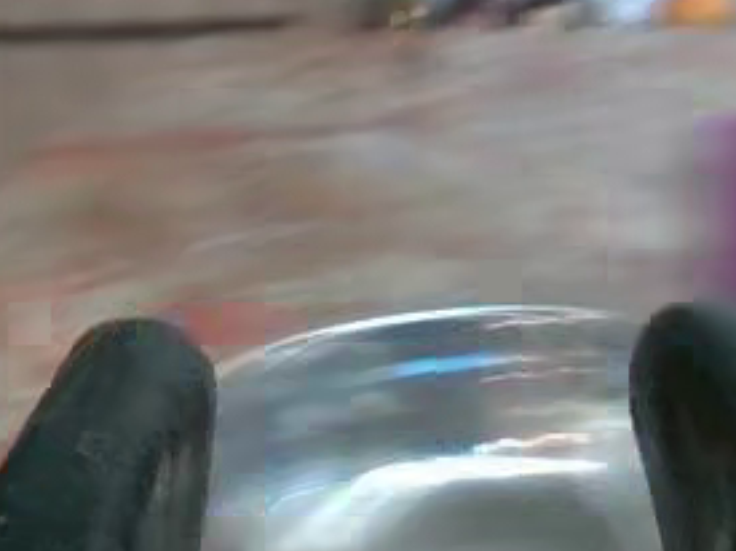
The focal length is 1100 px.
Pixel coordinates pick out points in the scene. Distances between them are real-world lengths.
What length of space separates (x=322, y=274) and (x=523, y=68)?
16.75 inches

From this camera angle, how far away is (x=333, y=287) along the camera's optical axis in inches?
17.07

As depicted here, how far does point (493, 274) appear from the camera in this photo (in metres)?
0.44

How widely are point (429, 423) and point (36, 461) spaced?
22.2 centimetres

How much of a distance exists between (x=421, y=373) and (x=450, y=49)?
608 mm

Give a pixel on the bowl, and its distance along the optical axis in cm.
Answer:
[432, 517], 26.9 cm

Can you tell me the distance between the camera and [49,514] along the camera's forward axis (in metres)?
0.07

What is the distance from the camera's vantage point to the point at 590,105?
72.7 cm

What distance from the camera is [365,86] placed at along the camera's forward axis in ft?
2.63

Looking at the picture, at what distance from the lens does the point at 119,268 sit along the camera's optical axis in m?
0.46

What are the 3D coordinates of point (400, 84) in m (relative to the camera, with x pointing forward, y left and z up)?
(0.803, -0.024, 0.141)

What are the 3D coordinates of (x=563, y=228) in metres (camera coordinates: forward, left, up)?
(0.481, -0.087, 0.021)

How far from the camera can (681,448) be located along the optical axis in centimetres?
9.3

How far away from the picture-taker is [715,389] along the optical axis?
0.09 m
